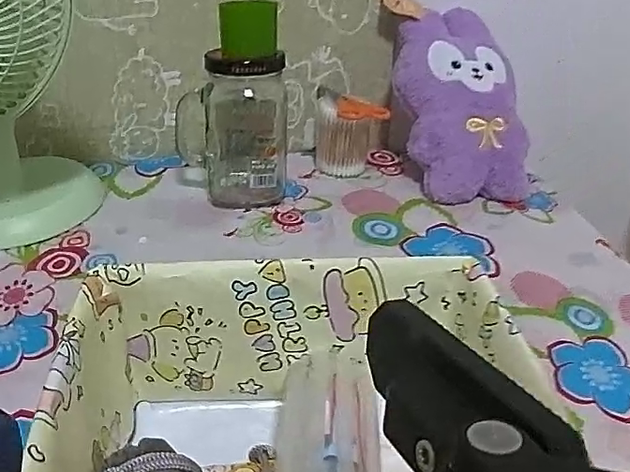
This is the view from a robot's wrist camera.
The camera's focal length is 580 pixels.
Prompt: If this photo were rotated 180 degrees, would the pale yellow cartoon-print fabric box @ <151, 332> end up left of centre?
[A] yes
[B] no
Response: B

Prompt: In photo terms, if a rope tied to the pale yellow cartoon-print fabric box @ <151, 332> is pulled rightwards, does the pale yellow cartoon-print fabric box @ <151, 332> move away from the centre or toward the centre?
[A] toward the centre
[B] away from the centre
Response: A

